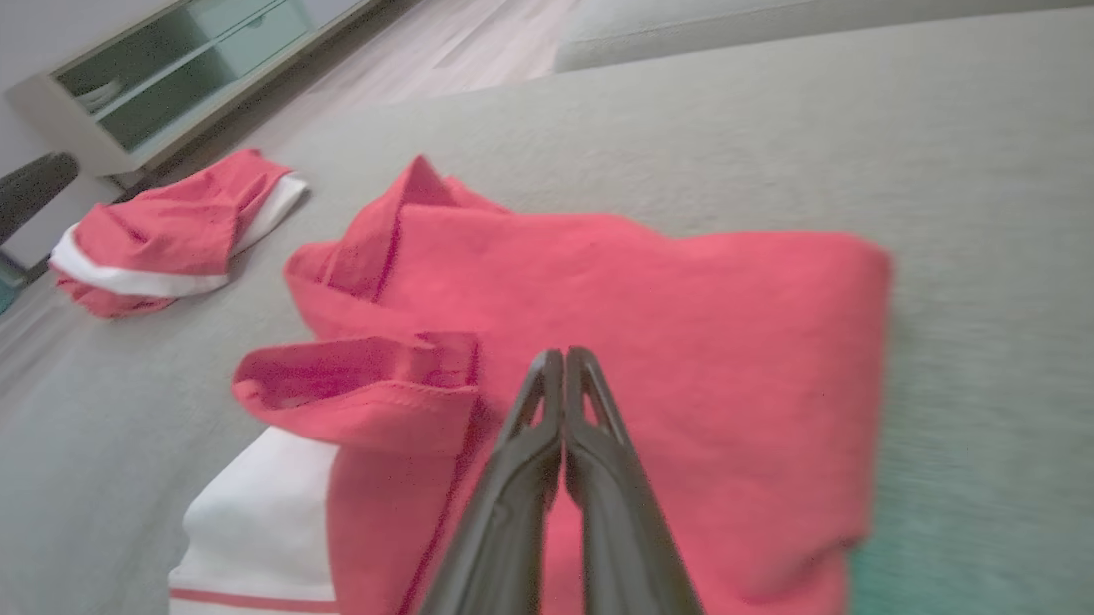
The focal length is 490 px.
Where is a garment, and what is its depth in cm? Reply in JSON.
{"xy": [142, 256], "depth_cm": 29.8}
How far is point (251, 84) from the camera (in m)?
1.92
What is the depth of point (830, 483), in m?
0.10
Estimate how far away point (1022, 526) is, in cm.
10.8
